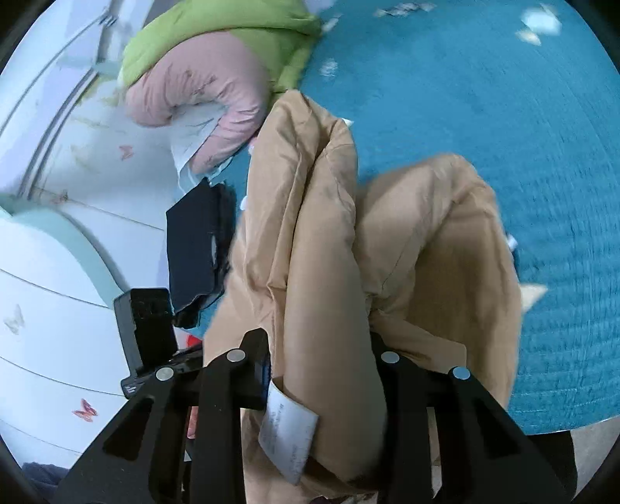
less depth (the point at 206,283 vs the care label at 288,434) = The care label at 288,434.
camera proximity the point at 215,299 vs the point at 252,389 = The point at 252,389.
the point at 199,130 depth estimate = 61 centimetres.
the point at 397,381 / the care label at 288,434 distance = 4 centimetres.
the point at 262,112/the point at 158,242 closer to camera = The point at 262,112.
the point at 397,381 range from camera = 6 centimetres.
